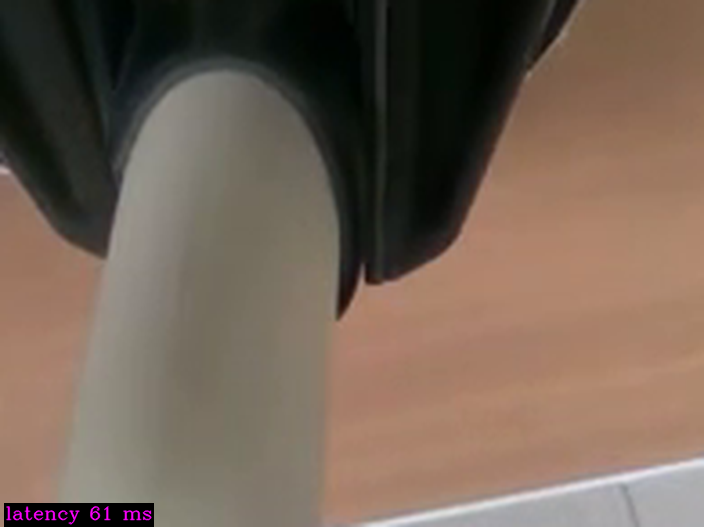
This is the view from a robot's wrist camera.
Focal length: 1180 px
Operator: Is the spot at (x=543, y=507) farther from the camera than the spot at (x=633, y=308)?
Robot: Yes
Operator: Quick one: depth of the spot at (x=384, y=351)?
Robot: 552 millimetres
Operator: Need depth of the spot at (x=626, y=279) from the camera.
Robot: 528 millimetres
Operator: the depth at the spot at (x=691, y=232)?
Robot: 508 millimetres
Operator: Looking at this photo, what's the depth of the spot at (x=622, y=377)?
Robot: 576 millimetres
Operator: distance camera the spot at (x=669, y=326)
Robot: 552 millimetres
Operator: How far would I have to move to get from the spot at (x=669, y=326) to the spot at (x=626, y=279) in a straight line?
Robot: 41 millimetres
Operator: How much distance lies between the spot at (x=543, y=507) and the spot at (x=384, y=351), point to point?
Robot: 164 millimetres
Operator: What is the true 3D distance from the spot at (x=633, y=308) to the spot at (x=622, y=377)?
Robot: 48 millimetres
